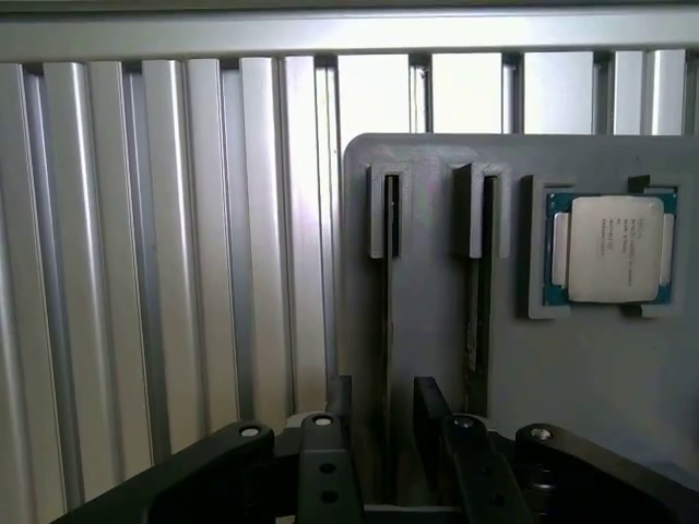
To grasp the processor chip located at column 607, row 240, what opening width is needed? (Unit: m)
0.051 metres.
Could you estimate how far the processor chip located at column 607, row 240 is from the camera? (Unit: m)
0.167 metres.
